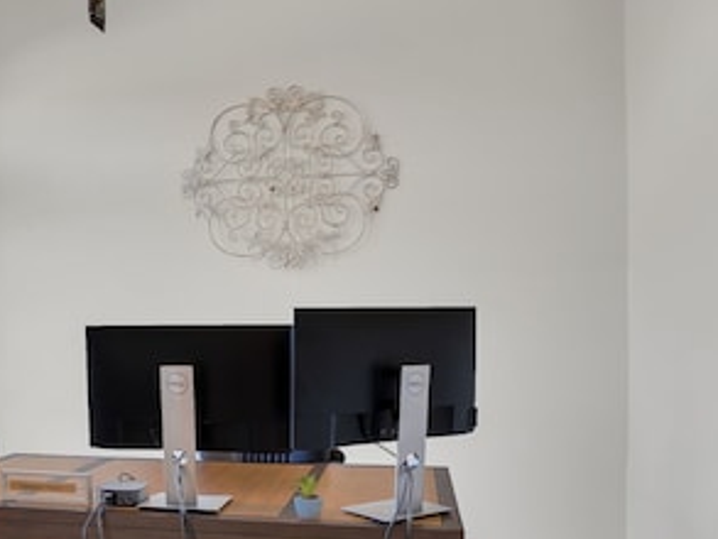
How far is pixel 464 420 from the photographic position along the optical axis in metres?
1.86

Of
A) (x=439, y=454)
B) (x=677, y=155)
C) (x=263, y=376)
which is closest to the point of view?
(x=263, y=376)

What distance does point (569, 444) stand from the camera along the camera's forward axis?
3.44 m

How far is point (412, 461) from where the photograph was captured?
167 cm

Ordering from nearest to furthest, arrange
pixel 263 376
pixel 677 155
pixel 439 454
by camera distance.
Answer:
1. pixel 263 376
2. pixel 677 155
3. pixel 439 454

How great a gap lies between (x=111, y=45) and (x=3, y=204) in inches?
41.8

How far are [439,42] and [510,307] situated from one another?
1.32 metres

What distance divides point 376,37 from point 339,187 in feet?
2.48

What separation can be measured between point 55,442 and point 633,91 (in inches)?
129

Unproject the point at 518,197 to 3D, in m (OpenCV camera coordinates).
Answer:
(0.70, -0.32, 3.56)

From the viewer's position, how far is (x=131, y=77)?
12.3 ft

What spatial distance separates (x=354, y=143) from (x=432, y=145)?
14.7 inches

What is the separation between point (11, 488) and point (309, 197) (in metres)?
2.17

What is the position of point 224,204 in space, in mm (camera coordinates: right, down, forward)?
(-712, -328, 3618)

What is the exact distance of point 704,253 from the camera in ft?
8.63

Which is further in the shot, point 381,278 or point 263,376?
point 381,278

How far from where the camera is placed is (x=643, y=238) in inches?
129

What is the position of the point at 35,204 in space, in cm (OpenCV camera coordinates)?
(-181, -37, 372)

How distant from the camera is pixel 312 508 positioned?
1.70m

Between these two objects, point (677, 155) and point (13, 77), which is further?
point (13, 77)

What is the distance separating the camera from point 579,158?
356 centimetres

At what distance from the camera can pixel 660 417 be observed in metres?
3.02

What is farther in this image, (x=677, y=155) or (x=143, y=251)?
(x=143, y=251)
